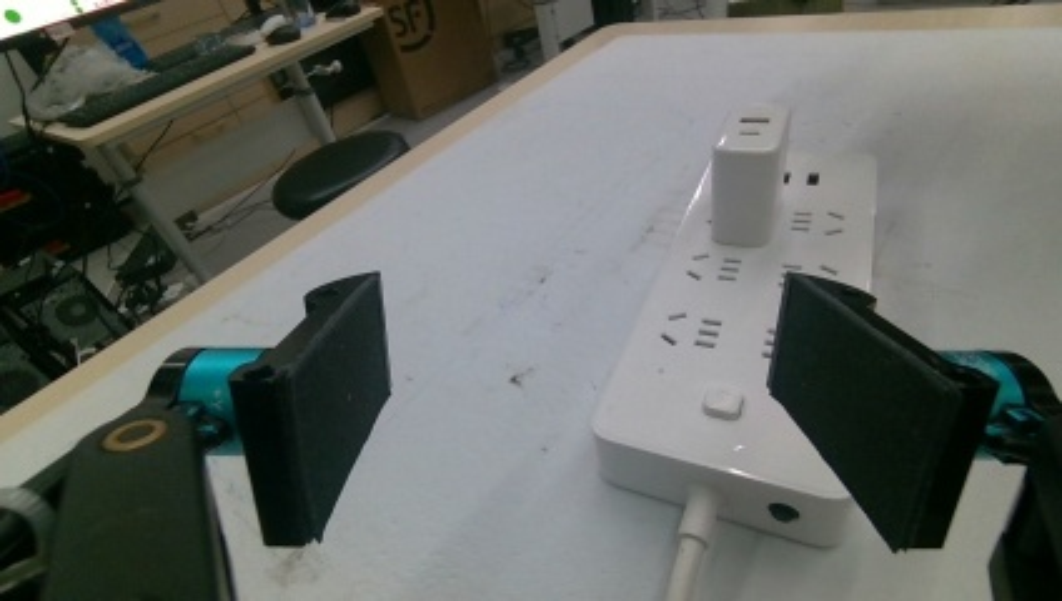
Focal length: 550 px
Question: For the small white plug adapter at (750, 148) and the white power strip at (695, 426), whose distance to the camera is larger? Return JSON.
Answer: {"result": "small white plug adapter"}

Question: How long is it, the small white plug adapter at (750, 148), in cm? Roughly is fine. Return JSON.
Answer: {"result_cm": 6}

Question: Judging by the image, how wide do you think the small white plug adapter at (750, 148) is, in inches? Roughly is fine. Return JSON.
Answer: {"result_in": 1}

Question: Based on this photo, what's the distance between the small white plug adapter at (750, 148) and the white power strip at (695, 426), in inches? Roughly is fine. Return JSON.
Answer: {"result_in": 5}

